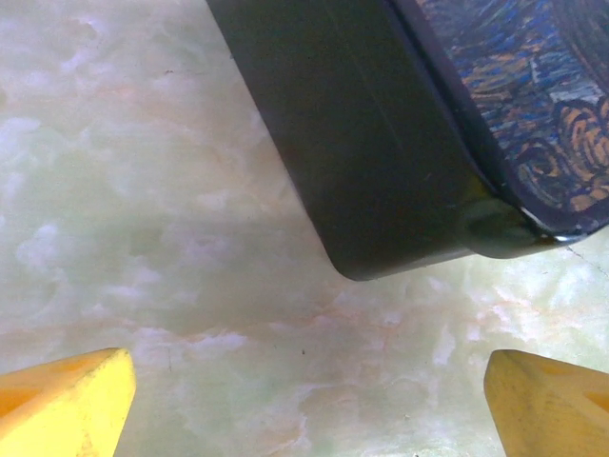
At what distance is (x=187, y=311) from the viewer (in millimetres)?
123

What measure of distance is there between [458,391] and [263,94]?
13.1 centimetres

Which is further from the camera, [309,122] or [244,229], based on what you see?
[244,229]

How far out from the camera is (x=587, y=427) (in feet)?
0.201

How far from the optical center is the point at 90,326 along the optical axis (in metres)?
0.115

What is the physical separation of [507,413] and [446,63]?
3.01 inches

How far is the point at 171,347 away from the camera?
119 mm

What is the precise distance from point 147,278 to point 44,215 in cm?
3.8

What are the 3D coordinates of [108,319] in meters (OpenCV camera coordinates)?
(-0.061, 0.029, 0.116)

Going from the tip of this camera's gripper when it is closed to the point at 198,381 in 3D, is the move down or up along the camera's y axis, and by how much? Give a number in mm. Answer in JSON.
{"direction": "down", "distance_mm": 19}

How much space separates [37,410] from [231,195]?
3.39 inches

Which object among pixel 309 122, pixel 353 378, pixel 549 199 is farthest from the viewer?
pixel 353 378

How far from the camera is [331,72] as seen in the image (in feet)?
0.286

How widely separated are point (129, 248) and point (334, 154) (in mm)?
74

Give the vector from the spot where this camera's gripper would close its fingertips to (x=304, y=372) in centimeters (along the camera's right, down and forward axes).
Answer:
(-0.1, 1.9, 3.2)

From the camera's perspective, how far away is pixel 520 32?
0.218 feet

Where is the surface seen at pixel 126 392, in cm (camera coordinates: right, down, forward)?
(-4.4, 4.0, 9.1)

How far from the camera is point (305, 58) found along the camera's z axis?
0.314 ft

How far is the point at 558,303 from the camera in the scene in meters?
0.159

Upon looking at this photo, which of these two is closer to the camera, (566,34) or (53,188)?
(566,34)

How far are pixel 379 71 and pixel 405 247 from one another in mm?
40

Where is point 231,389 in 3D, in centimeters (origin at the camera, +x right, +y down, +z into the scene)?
(-2.4, 5.2, 12.0)

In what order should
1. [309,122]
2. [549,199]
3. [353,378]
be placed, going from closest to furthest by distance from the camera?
1. [549,199]
2. [309,122]
3. [353,378]

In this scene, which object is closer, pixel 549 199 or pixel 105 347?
pixel 549 199

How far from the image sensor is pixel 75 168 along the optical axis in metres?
0.124

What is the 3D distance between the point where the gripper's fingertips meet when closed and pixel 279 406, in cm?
4.1

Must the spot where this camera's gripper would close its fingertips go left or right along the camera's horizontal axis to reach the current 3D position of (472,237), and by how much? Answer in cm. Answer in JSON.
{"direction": "right", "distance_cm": 2.9}
